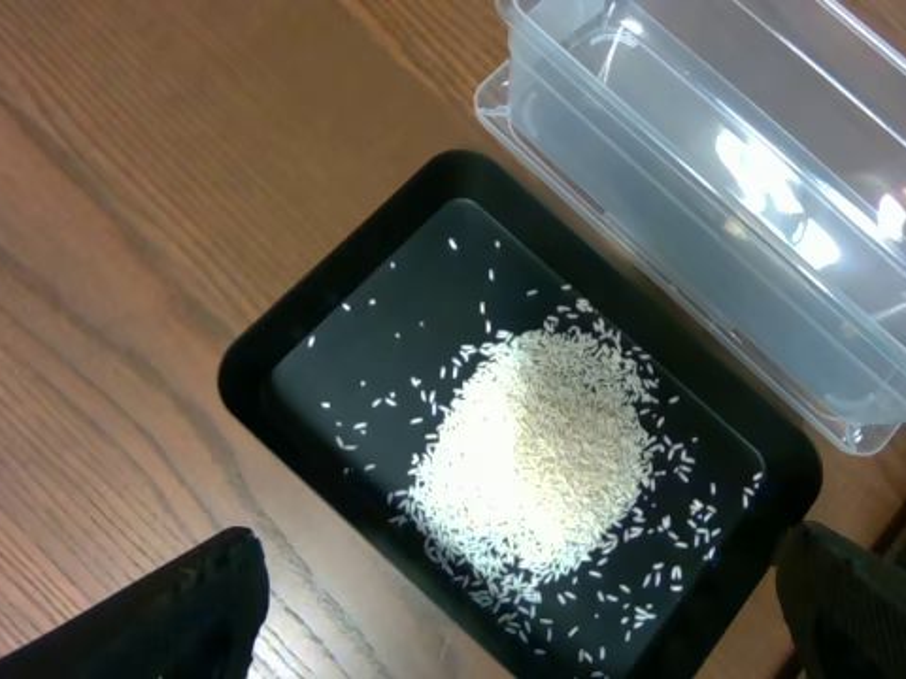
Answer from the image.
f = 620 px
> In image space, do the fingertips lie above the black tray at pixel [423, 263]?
No
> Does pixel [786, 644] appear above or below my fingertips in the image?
Below
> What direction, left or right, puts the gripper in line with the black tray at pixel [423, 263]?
Left
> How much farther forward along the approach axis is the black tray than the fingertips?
Approx. 27.0 cm
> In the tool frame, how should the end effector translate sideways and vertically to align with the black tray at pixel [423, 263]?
5.5 cm to the left; 4.4 cm down
